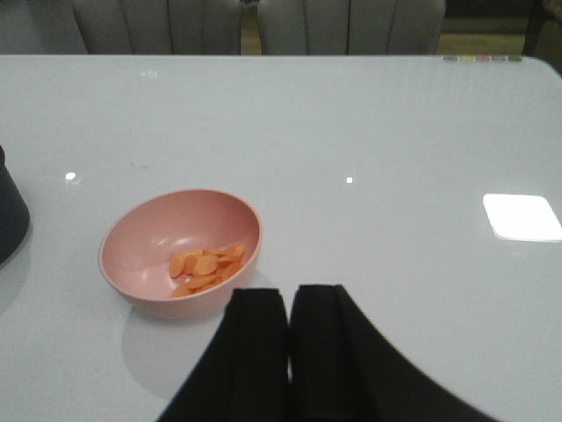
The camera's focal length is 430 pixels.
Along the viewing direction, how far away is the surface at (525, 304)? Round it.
roughly 14 inches
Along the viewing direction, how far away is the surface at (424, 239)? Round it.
roughly 17 inches
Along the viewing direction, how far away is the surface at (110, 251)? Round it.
roughly 14 inches
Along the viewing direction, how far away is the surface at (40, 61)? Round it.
roughly 35 inches
